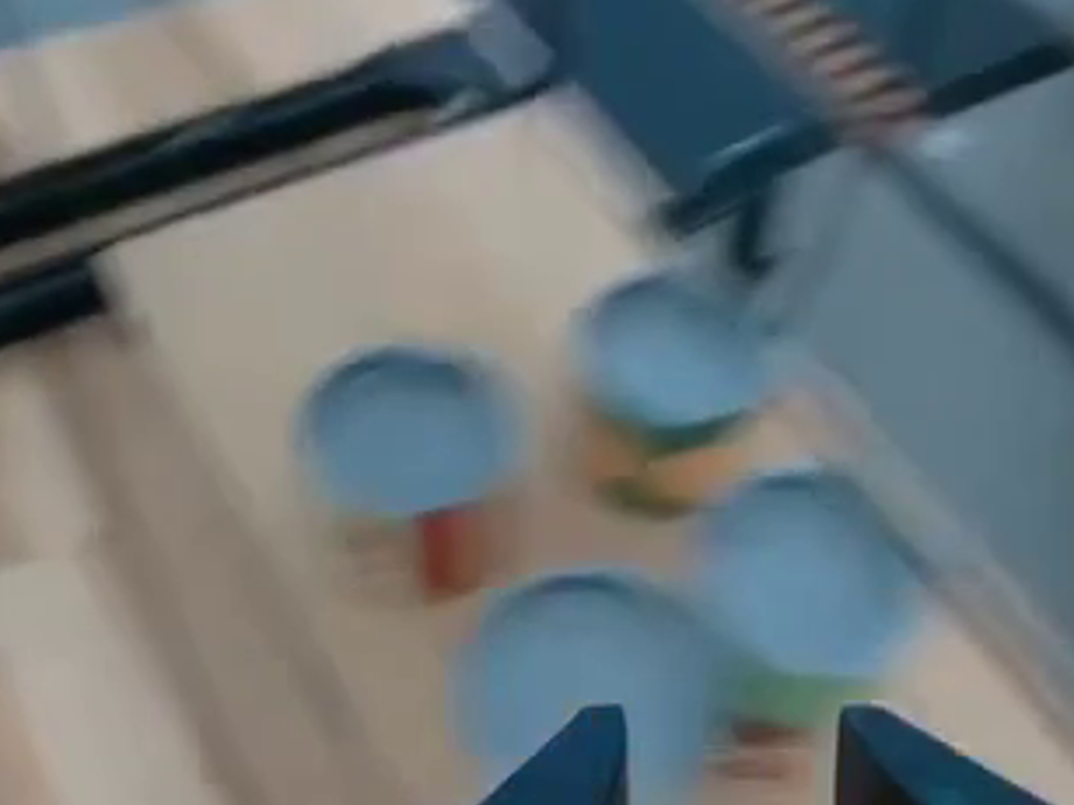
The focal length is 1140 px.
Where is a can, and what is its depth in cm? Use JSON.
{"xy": [411, 435], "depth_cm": 35.0}
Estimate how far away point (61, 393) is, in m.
0.460
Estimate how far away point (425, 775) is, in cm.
34.8
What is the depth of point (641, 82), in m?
1.891
